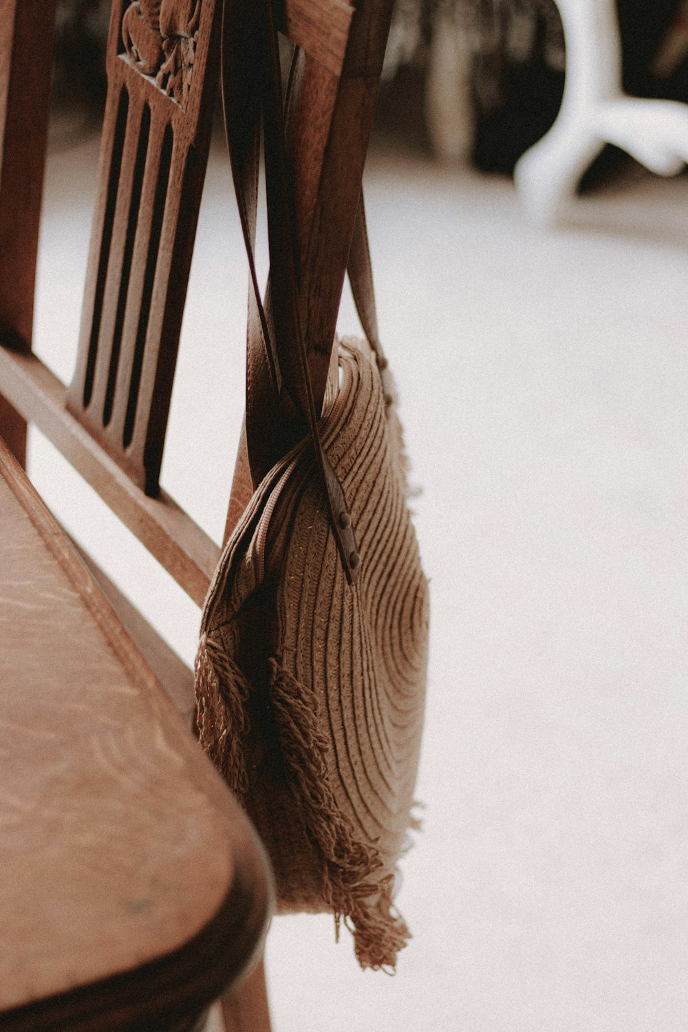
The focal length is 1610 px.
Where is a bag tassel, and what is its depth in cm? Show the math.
Position in the image: (334, 829)
Edges: (272, 658), (387, 968)
Span in the image = √((387 − 272)² + (968 − 658)²) = 331 px
Actual span ≈ 13.7 cm
Distance = focal length × actual span ÷ span in the image = 1610 × 13.7 ÷ 331 = 66.6 cm
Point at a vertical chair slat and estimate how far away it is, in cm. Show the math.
Position in the image: (140, 276)
Edges: (119, 444), (162, 119)
Span in the image = √((162 − 119)² + (444 − 119)²) = 328 px
Actual span ≈ 14.6 cm
Distance = focal length × actual span ÷ span in the image = 1610 × 14.6 ÷ 328 = 71.7 cm
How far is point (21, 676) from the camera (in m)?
0.520
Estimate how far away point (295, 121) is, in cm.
58.5
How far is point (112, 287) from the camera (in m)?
0.738
